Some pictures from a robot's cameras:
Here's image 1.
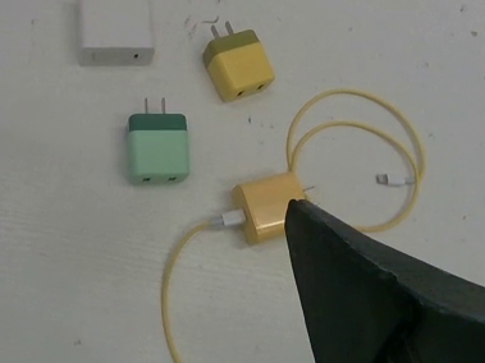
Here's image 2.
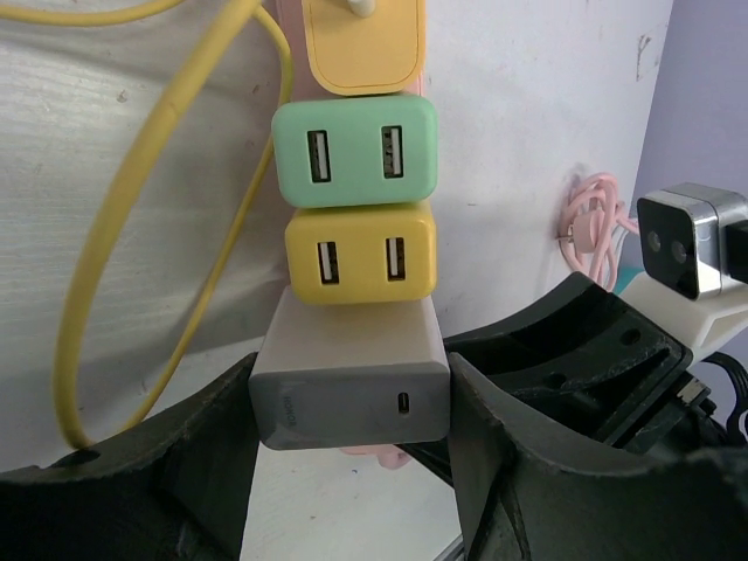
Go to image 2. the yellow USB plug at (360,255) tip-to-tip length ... 4 cm
